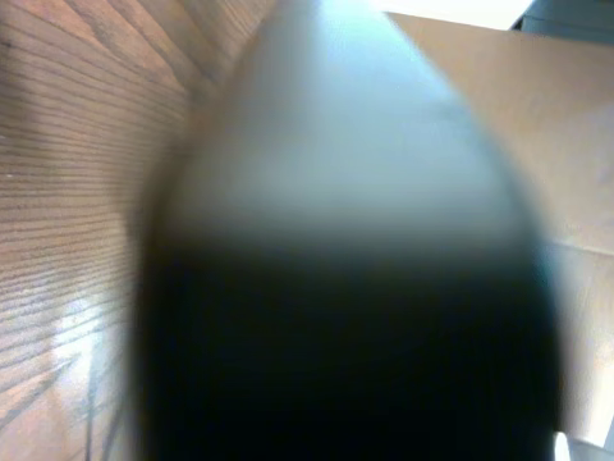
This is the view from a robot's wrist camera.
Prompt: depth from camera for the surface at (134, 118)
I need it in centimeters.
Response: ~25.8 centimeters

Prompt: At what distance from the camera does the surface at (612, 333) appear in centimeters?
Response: ~88.6 centimeters

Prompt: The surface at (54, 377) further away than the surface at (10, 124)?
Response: yes

